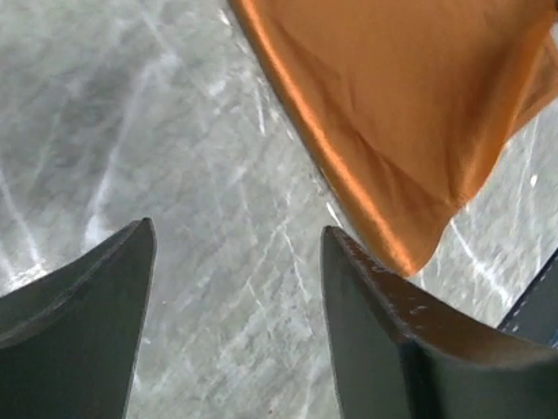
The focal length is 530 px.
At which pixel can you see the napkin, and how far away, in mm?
[394,22], 319 mm

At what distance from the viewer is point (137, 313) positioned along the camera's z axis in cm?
13.5

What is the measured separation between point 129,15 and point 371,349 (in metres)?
0.198

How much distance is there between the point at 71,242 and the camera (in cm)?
23.4

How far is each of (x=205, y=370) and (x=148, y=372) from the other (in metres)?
0.032

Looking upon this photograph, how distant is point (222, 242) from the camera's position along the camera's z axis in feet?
0.911

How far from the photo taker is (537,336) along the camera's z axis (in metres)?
0.456

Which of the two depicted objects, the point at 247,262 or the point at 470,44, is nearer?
the point at 247,262

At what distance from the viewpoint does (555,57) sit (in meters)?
0.409

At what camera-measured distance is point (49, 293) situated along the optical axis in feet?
0.301

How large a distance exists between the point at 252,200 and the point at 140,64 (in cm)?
9.1

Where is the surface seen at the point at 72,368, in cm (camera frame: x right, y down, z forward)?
(-3.5, 2.7, 9.0)

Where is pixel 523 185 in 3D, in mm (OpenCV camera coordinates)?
(190, -19, 419)

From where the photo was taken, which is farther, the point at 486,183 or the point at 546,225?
the point at 546,225

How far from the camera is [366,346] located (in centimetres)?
9.5

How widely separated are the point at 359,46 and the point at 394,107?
0.150 ft

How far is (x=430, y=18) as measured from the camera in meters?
0.335

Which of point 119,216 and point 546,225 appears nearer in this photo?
point 119,216
